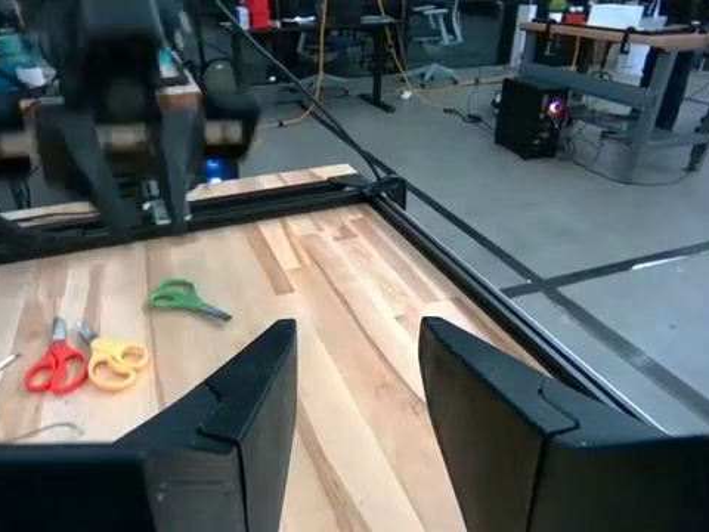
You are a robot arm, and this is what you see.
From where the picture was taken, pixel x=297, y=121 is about 441 cm away.
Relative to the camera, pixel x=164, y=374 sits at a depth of 45 cm.
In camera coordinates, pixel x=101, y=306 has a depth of 54 cm.
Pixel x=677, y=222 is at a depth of 273 cm.
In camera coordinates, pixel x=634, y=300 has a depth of 209 cm.
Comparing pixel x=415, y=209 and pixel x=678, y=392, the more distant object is pixel x=415, y=209.
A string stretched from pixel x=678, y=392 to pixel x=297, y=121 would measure 364 cm.
